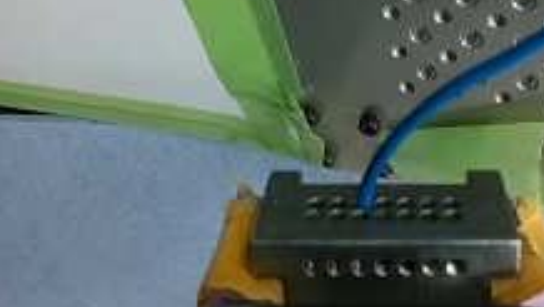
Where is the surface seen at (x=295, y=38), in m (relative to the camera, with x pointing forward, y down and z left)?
(0.314, -0.048, -0.010)

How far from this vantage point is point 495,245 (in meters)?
0.112

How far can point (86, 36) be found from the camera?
14.96 inches

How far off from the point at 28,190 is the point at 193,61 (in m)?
0.192

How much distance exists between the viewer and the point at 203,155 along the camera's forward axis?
438mm

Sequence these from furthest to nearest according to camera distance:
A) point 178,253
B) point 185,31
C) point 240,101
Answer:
point 178,253
point 240,101
point 185,31

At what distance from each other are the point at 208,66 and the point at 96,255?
213 millimetres

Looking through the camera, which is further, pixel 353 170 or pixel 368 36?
pixel 353 170

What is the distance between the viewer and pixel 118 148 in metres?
0.456

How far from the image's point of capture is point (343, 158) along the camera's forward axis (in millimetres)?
366

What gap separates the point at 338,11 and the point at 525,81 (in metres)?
0.078

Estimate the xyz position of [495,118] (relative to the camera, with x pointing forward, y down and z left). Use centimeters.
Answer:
(30.2, -1.4, -9.2)

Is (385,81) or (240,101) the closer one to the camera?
(385,81)

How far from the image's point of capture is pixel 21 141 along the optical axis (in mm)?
477

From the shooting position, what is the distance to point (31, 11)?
382 millimetres

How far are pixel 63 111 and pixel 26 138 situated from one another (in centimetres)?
4.0

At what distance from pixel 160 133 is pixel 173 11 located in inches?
4.45

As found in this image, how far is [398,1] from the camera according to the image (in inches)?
10.78

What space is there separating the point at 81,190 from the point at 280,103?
0.187 m

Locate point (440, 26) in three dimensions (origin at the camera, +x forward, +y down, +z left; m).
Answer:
(0.274, -0.048, -0.063)

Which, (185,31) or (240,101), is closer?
(185,31)

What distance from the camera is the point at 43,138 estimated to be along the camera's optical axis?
47.0 cm

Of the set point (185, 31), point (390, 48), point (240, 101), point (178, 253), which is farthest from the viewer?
point (178, 253)
